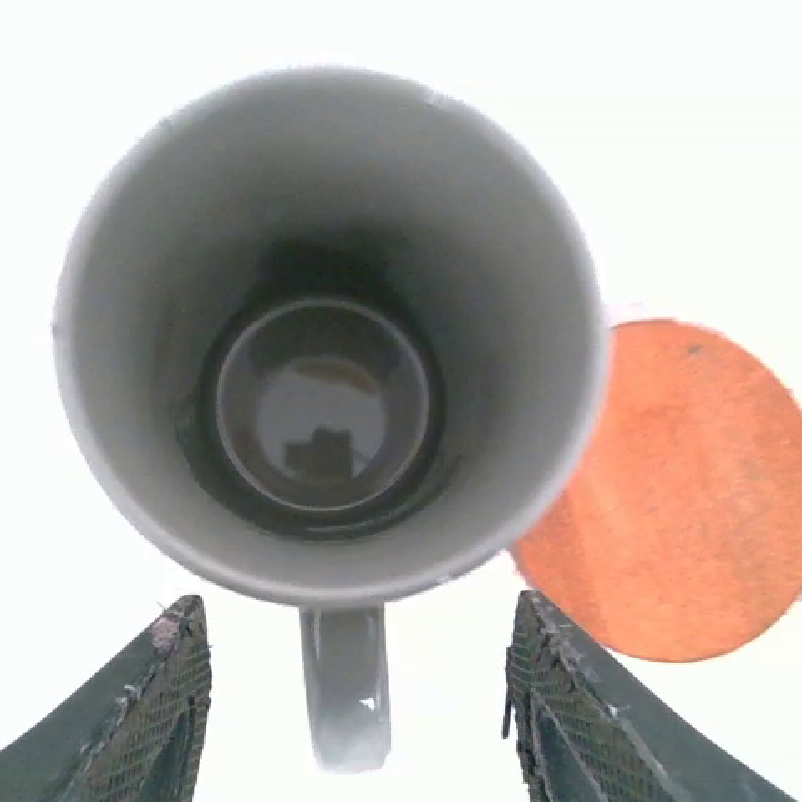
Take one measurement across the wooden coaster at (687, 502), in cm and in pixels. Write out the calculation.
Physical size ≈ 10.6 cm
Opposite edges: (620, 650), (755, 357)
Size in the image = √((755 - 620)² + (650 - 357)²) = 323 px
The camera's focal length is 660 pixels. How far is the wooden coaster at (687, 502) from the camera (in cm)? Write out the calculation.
Depth = focal length · physical size / size in the image = 660 · 10.6 / 323 = 21.7 cm
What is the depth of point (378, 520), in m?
0.194
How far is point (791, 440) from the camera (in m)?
0.214
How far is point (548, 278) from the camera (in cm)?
10.4
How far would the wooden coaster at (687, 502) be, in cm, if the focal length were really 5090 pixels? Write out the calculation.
Depth = focal length · physical size / size in the image = 5090 · 10.6 / 323 = 167.0 cm
